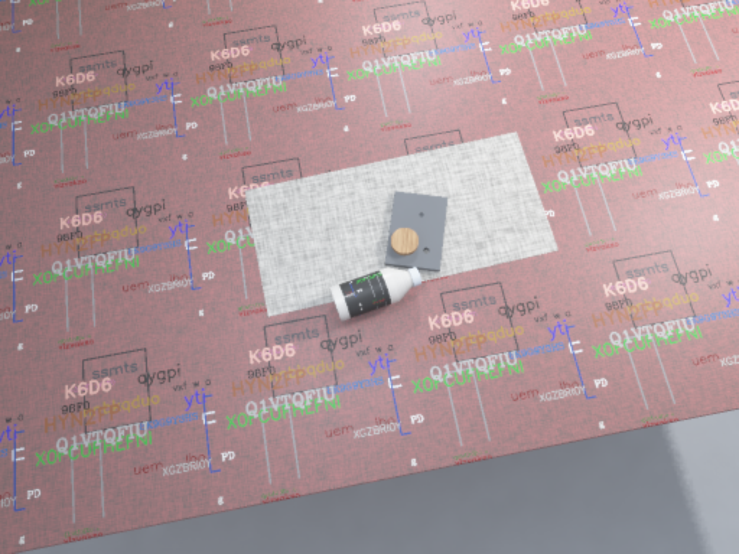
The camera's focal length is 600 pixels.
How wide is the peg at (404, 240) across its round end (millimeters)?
~47 mm

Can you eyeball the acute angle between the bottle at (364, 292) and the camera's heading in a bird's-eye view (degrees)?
~73 degrees

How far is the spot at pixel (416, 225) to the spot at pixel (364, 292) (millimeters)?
~165 mm

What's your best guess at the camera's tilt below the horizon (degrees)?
~72 degrees

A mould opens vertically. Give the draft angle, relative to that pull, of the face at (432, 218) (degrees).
~90 degrees

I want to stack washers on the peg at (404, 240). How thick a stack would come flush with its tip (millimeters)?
~11 mm

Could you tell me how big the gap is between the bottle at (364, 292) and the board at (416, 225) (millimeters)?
~14 mm

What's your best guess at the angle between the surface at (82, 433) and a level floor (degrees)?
~0 degrees

